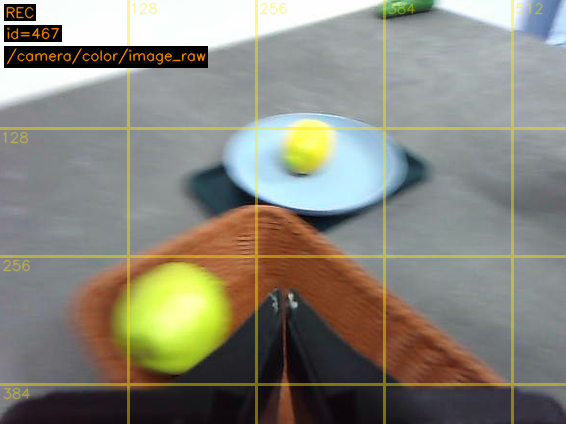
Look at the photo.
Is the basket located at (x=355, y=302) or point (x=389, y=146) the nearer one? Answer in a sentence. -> The basket located at (x=355, y=302) is the nearer one.
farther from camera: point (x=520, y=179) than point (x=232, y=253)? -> yes
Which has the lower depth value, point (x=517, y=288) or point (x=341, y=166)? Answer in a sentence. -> It looks like point (x=517, y=288) is nearer.
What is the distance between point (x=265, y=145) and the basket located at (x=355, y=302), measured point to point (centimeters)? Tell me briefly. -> Just about 29.1 centimeters.
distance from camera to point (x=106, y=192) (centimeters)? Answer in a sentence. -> The camera is 53.1 centimeters from point (x=106, y=192).
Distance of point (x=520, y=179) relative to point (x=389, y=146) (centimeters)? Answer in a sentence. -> I get 16.7 centimeters.
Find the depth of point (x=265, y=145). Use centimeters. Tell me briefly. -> Maybe 57.5 centimeters.
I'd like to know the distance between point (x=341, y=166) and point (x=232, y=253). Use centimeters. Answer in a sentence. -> That's roughly 21.7 centimeters.
